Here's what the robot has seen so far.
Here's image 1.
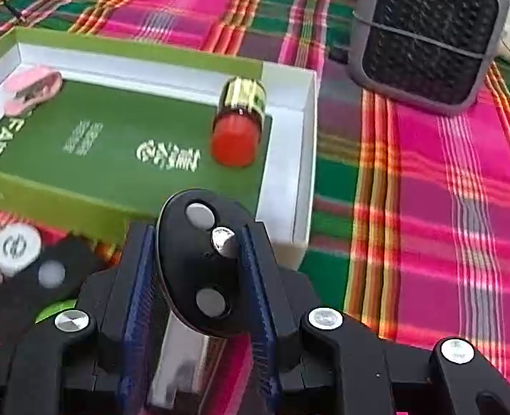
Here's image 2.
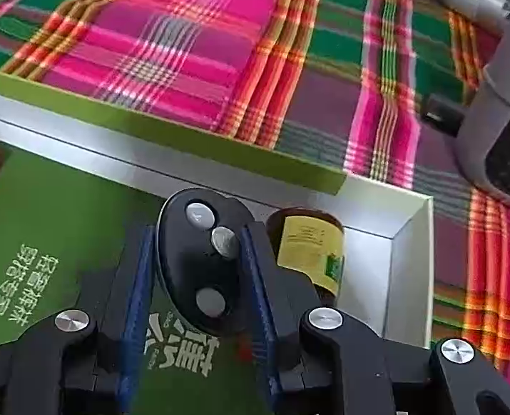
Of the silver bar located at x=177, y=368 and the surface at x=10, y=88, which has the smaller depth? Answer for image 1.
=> the silver bar located at x=177, y=368
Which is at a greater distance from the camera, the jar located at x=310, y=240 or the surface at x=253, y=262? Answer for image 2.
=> the jar located at x=310, y=240
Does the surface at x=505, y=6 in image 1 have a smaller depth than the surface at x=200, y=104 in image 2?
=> nope
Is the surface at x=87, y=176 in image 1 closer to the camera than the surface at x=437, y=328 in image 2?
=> nope
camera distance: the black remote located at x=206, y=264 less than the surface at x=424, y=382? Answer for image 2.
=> nope
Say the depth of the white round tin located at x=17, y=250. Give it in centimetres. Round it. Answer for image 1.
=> about 19 cm
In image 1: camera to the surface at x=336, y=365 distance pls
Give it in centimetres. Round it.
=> about 7 cm
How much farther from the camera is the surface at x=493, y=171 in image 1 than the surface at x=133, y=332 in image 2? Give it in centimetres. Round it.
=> 22 cm
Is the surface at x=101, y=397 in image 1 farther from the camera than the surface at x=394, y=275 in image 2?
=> nope
